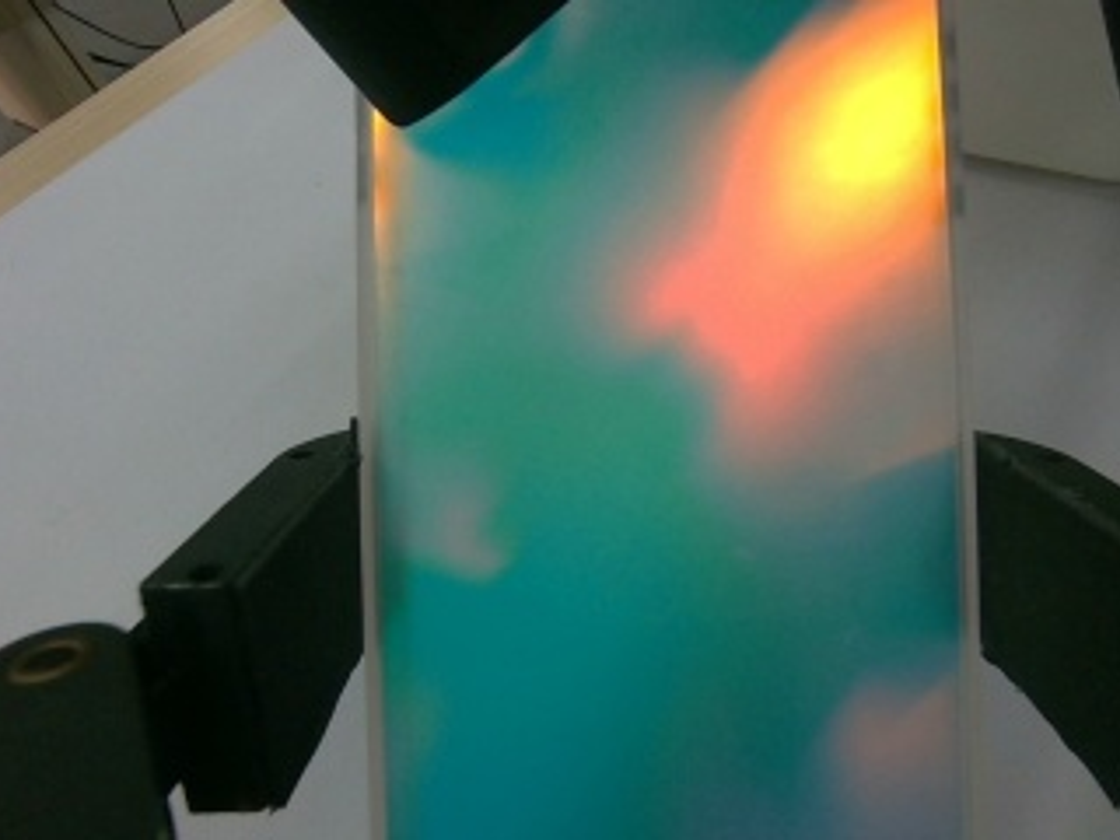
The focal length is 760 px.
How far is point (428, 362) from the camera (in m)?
0.082
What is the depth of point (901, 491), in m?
0.082
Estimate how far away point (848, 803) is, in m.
0.082
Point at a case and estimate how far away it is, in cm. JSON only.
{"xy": [649, 526], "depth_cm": 8.2}
